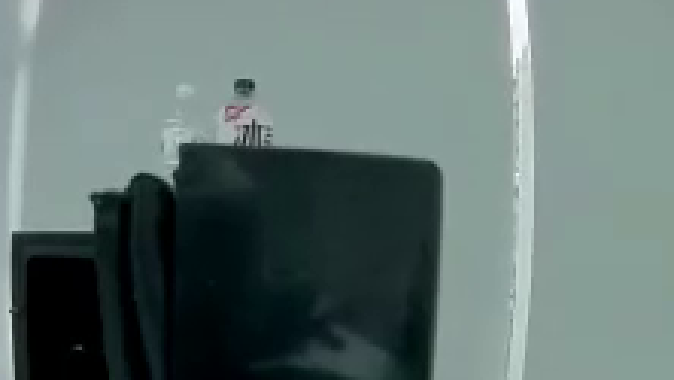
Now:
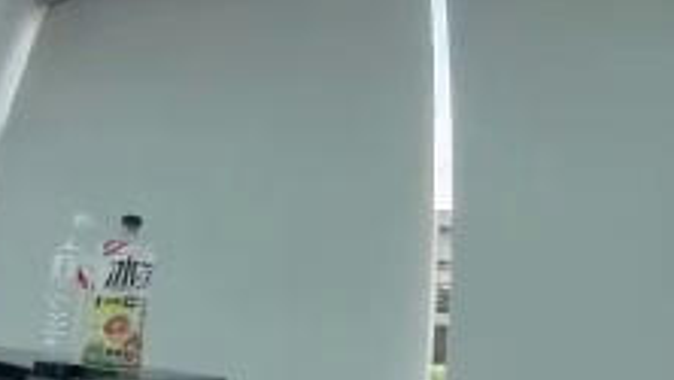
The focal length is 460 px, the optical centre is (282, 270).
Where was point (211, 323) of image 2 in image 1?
hidden
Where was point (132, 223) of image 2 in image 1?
[245, 87]
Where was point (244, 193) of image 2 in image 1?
[311, 67]
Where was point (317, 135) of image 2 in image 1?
[383, 3]
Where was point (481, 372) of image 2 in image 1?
[564, 232]
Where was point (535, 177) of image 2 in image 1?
[609, 41]
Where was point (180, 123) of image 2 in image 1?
[232, 2]
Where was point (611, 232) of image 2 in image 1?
out of view
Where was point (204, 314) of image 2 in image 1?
hidden
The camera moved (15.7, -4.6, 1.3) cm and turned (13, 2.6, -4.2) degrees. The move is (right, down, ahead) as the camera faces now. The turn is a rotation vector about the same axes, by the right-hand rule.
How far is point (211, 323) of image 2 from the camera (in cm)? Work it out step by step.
In image 1: hidden, so can't triangulate
Depth ~ 123.3 cm
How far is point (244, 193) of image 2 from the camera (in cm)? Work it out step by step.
In image 1: (311, 67)
Lens distortion: too large to triangulate
Depth ~ 127.4 cm
